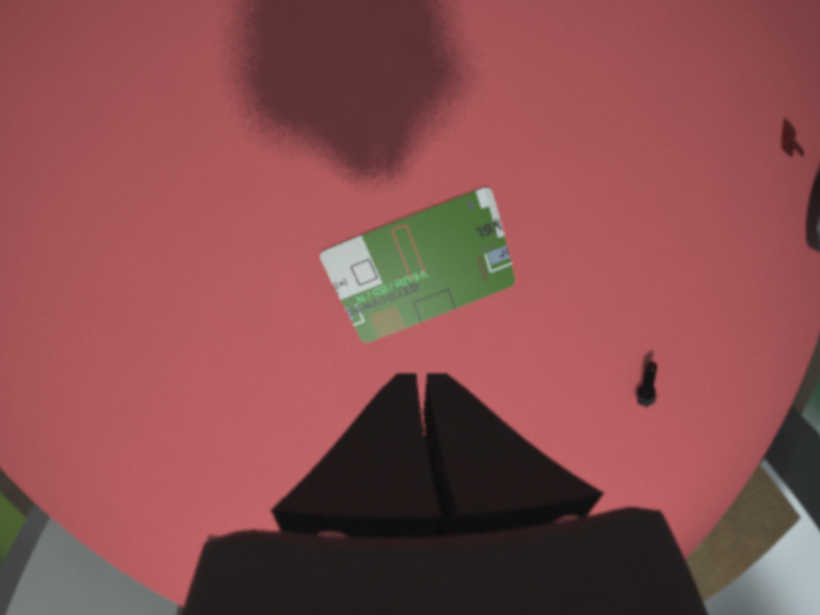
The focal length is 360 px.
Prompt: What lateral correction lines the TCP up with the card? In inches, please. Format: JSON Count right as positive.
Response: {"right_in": 0.3}

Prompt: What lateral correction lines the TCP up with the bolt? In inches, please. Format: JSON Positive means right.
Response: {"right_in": 7.4}

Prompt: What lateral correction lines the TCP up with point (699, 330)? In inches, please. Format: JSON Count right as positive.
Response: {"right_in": 9.5}

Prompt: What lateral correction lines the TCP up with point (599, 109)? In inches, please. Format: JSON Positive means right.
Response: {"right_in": 3.8}

